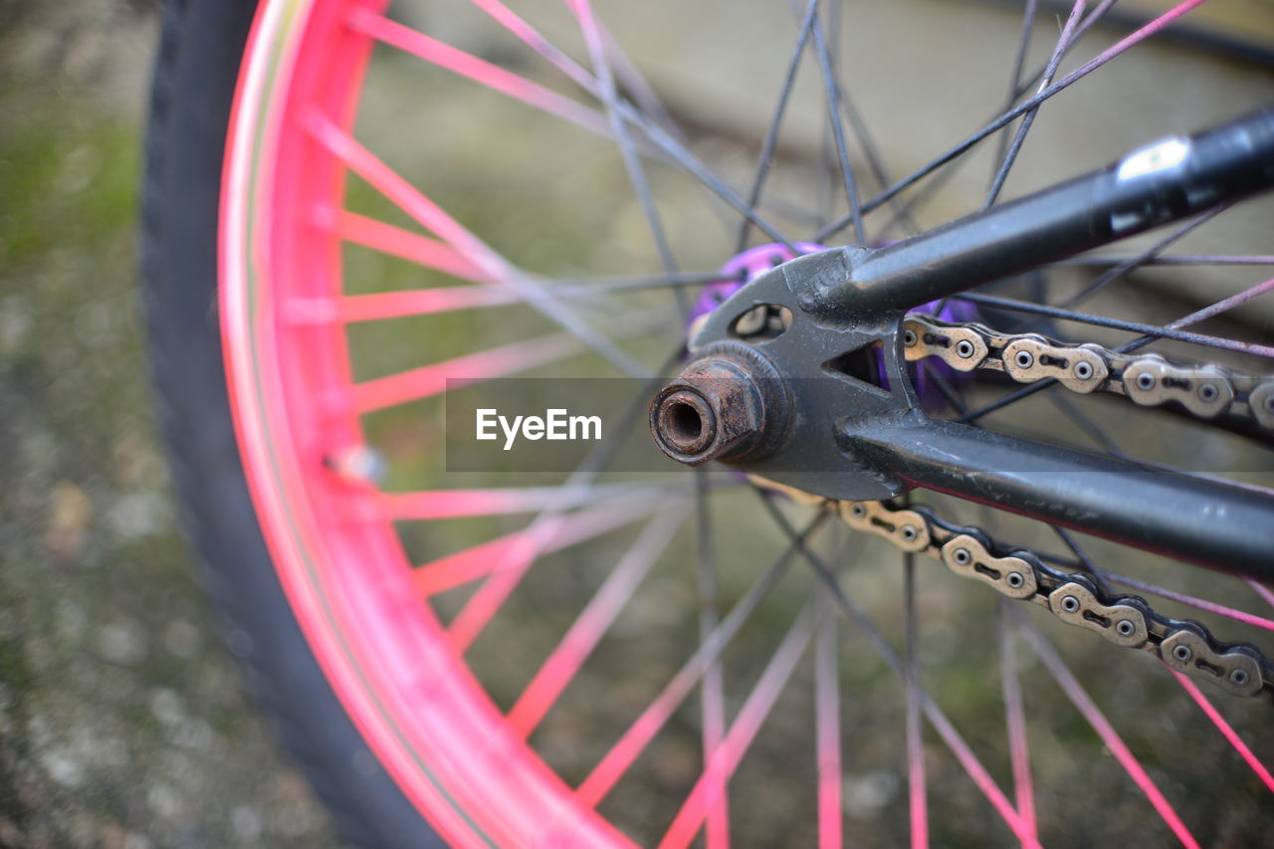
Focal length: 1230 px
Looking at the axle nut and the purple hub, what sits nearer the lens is the axle nut.
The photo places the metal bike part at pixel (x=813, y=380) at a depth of 0.297 m.
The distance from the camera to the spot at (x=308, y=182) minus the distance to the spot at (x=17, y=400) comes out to -0.069 m.
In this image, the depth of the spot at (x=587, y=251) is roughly 0.551 m.
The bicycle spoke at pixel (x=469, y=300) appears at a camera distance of 0.407 m.
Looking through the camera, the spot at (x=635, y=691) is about 0.441 m away.
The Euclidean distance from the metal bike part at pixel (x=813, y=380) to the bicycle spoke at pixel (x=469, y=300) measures 0.151 m.
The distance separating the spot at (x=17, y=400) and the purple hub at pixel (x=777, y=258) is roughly 0.292 m.
